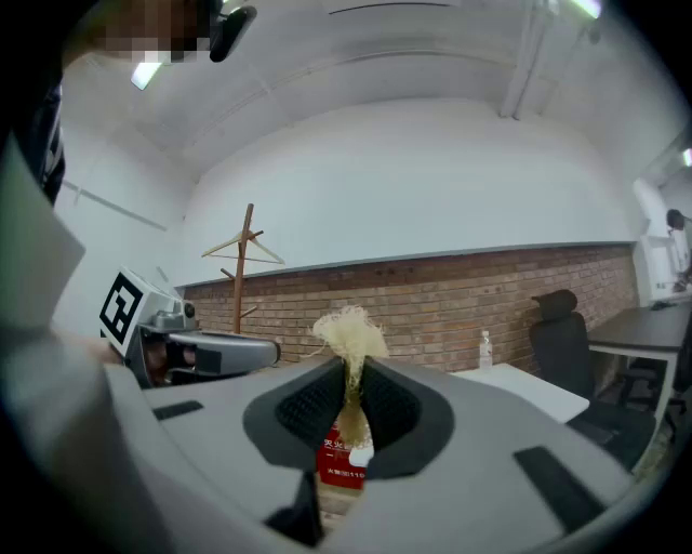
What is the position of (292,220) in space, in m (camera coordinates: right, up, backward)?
(-0.400, 0.383, -1.046)

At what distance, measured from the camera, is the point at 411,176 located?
0.90 metres

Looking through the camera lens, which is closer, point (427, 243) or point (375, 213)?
point (427, 243)

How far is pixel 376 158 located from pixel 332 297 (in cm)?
100.4

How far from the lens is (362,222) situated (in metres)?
0.92

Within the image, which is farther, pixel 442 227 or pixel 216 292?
pixel 216 292

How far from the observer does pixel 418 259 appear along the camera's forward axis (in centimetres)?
93.8

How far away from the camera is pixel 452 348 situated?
790 millimetres

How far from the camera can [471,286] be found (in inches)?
32.68

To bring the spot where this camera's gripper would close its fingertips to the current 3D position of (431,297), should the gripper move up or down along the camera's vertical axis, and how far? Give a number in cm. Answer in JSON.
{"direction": "down", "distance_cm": 6.9}

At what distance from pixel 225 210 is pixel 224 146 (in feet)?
3.80

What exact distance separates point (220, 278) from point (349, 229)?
3.742 feet

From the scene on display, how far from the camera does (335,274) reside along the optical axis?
3.437 feet

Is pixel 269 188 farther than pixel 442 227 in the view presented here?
Yes

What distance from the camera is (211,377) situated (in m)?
0.10

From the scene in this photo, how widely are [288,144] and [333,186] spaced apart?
874 mm

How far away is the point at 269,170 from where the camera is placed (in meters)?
1.24

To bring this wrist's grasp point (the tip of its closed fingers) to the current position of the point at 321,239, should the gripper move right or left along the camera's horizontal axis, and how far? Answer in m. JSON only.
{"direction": "left", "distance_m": 0.169}

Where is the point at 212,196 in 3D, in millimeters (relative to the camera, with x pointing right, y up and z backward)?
(-1623, 934, -1454)

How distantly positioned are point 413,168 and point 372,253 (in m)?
0.65

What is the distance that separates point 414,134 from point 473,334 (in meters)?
1.45

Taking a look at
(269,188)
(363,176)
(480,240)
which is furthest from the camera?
(269,188)

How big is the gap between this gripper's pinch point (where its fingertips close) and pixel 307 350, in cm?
101.9

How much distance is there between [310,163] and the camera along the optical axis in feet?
3.69

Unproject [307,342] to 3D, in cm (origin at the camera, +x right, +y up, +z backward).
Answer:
(-28.2, -43.5, -100.0)

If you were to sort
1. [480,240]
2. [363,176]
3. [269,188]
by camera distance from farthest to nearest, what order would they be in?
[269,188] > [363,176] > [480,240]

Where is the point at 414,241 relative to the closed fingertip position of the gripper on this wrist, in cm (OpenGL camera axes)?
(34.7, 23.5, -71.5)
